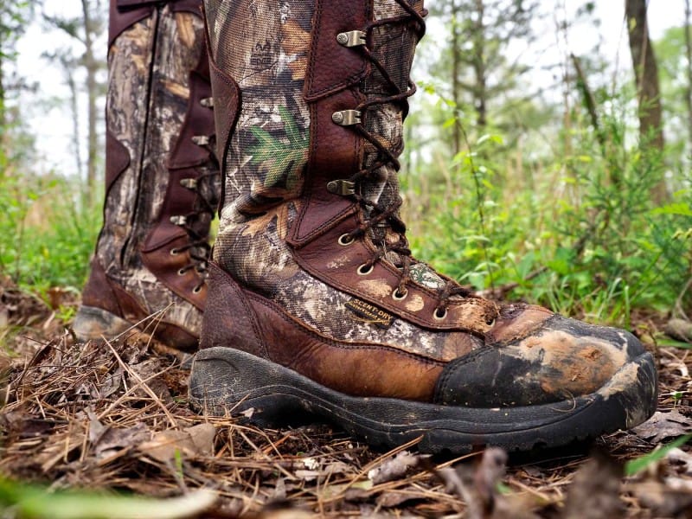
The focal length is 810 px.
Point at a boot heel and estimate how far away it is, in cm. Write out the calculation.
Pixel: (246, 388)
Endpoints: (191, 373), (309, 406)
Apparent span = √((309 - 191)² + (406 - 373)²) = 123 px
Actual span ≈ 8.8 cm
Distance from the camera = focal length × actual span / apparent span = 810 × 8.8 / 123 = 58.0 cm
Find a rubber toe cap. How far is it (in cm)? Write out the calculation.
Pixel: (539, 367)
Endpoints: (435, 391), (639, 342)
Apparent span = √((639 - 435)² + (391 - 342)²) = 210 px
Actual span ≈ 13.7 cm
Distance from the camera = focal length × actual span / apparent span = 810 × 13.7 / 210 = 52.8 cm
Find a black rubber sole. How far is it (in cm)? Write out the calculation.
Pixel: (414, 419)
Endpoints: (189, 395), (643, 419)
Apparent span = √((643 - 189)² + (419 - 395)²) = 455 px
Actual span ≈ 30.2 cm
Distance from the camera = focal length × actual span / apparent span = 810 × 30.2 / 455 = 53.8 cm
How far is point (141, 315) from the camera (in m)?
0.788
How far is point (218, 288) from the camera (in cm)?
61.5
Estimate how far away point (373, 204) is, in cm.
58.9
